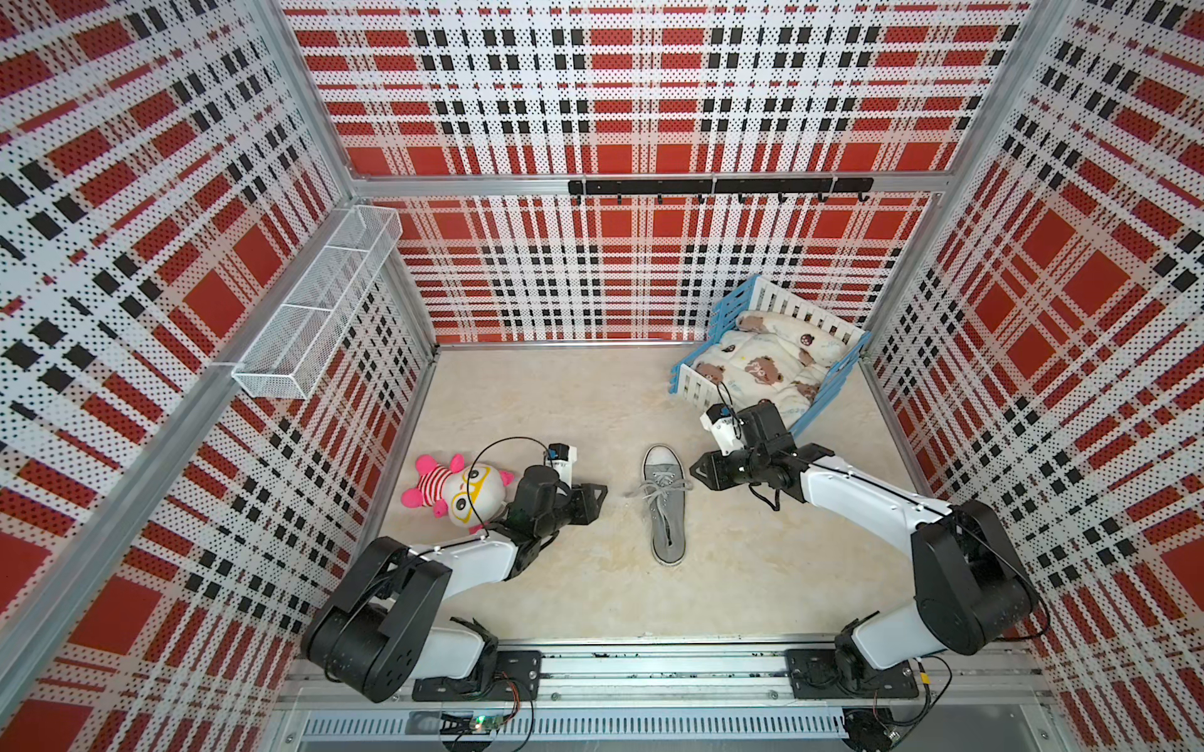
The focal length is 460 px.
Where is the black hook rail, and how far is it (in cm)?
(618, 186), 89.3 cm
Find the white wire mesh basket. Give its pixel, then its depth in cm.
(286, 359), 69.8 cm
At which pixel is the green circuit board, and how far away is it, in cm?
(449, 723), 73.6 cm
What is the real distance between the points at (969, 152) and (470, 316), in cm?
115.3
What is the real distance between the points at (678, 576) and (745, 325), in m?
0.611
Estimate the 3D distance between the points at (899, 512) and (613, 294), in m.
0.851
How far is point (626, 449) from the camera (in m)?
1.028
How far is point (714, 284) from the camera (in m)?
1.158
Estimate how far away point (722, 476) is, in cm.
78.9
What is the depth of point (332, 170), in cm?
87.3
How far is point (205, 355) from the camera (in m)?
0.615
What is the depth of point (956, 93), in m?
0.812
